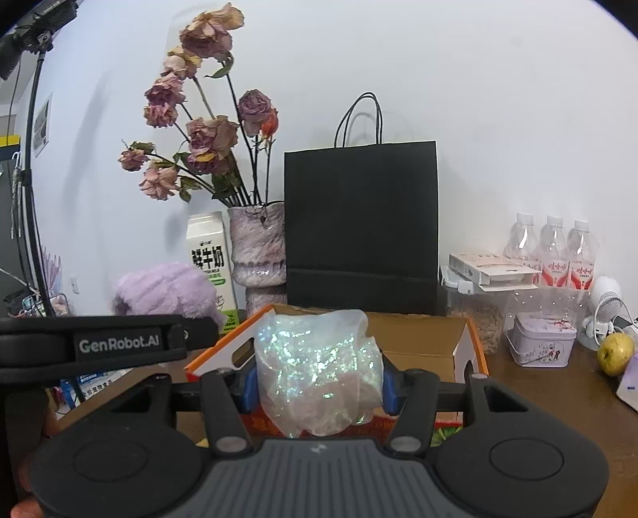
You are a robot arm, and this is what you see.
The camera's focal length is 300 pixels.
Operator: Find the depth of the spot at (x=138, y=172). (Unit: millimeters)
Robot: I'd estimate 735 mm.
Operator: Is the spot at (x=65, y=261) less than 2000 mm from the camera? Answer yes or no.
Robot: yes
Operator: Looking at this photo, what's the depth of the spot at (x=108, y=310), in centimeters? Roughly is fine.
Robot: Roughly 103 cm.
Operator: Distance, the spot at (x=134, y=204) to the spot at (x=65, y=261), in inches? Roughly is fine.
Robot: ~33 in
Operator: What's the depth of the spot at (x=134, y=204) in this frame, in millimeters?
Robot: I'd say 777 mm.
